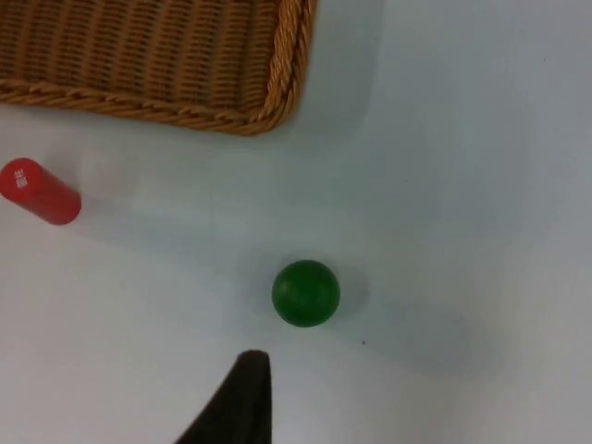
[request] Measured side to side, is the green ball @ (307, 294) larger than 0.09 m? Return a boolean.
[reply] False
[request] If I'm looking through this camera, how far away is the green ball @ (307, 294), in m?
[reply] 0.350 m.
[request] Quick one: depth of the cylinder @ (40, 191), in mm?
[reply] 358 mm.
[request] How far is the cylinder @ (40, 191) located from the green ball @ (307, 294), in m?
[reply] 0.180 m.
